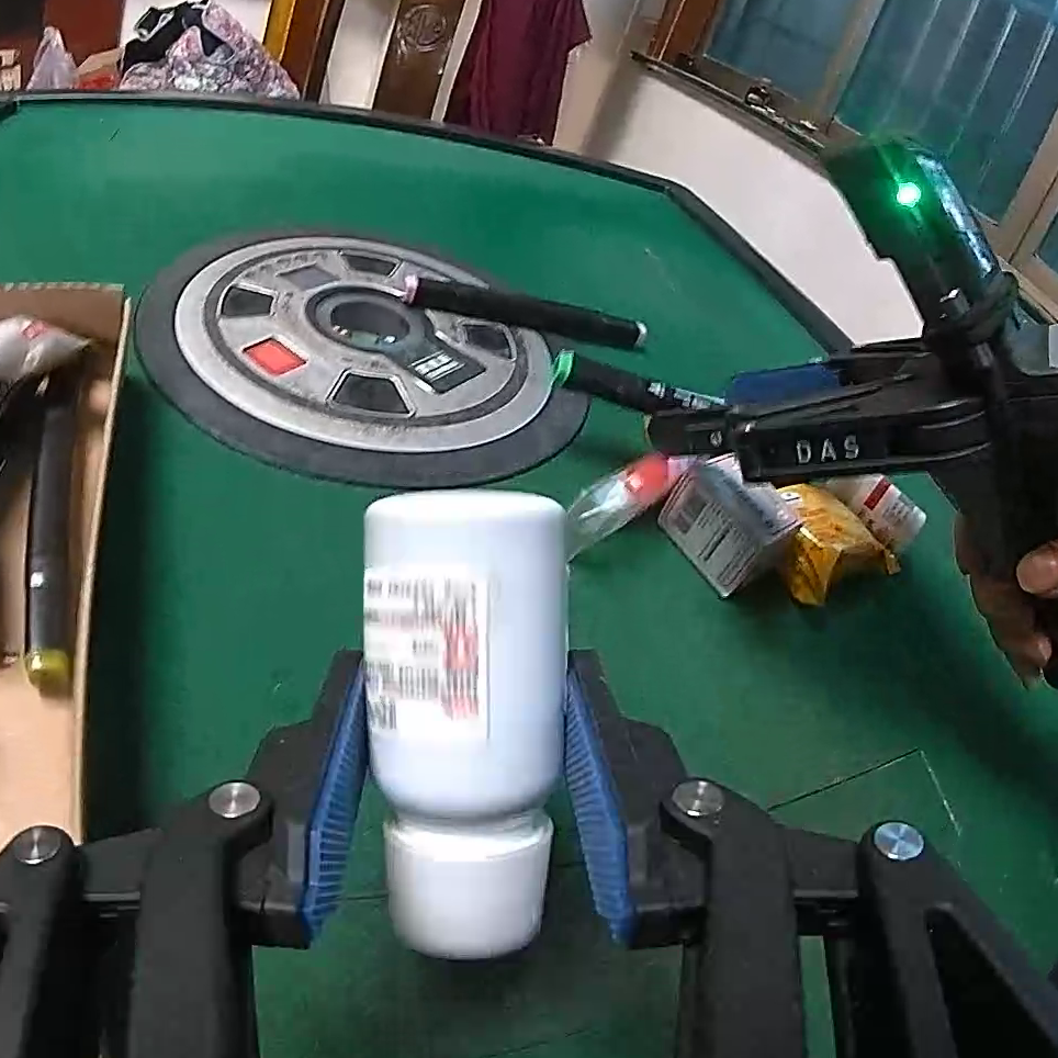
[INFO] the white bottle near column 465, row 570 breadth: 30 millimetres
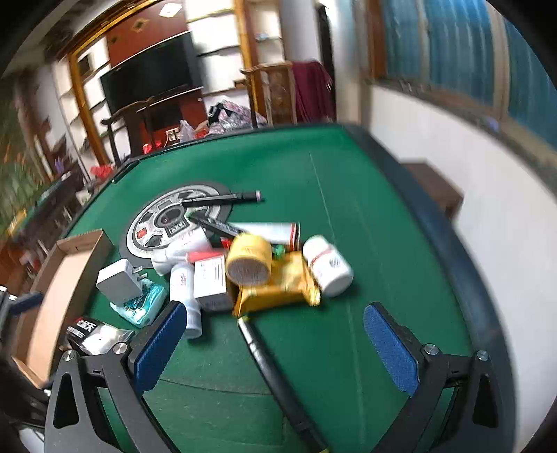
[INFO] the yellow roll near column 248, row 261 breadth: 36 millimetres
